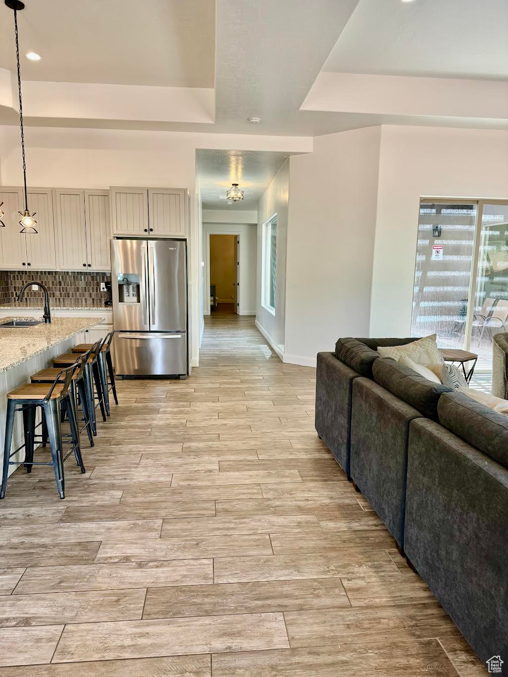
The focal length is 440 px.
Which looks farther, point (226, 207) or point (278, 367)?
point (226, 207)

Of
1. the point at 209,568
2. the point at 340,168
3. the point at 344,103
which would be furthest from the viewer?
the point at 340,168

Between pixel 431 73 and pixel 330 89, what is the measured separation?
1.12 m

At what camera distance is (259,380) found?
5.72 metres

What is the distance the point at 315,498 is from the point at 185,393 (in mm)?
2615

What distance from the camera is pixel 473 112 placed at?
197 inches

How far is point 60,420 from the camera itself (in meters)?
2.88

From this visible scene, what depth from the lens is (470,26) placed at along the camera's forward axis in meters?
3.70

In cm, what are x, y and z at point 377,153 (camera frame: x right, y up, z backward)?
(152, 227, -538)

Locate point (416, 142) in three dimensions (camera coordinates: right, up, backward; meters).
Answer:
(1.99, 2.40, -5.37)

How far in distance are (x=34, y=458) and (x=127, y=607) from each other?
1849mm

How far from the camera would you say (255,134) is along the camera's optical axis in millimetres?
5820

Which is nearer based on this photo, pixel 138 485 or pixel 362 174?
pixel 138 485

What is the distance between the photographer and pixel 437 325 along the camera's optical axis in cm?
578

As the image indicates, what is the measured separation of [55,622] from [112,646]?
0.29 metres

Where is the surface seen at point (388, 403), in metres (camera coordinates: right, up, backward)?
(0.70, -0.34, -2.29)

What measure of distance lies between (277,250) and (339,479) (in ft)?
16.2

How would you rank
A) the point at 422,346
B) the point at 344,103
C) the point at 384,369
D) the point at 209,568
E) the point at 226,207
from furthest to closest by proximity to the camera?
the point at 226,207, the point at 344,103, the point at 422,346, the point at 384,369, the point at 209,568

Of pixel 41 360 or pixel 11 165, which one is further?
pixel 11 165

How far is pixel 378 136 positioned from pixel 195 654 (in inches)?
216

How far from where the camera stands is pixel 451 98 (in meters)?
4.97

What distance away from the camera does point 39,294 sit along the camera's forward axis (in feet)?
19.8

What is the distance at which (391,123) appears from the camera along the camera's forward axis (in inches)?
207
